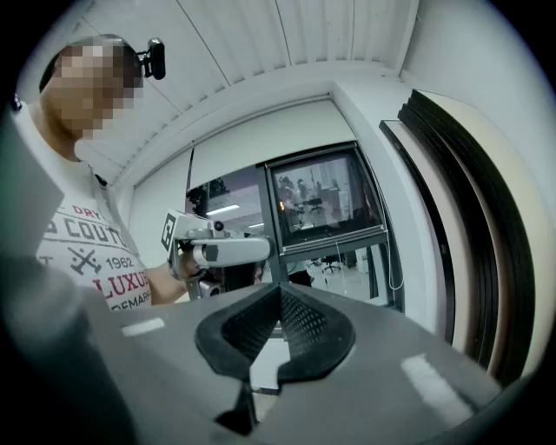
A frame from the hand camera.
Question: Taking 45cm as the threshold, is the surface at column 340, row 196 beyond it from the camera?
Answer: yep

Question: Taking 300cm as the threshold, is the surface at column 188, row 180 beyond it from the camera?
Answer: nope

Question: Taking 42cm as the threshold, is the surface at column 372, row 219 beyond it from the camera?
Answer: yep

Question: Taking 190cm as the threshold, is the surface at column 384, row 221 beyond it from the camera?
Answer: nope

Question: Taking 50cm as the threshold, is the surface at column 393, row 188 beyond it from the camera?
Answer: yep

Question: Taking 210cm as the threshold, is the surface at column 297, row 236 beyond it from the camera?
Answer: nope

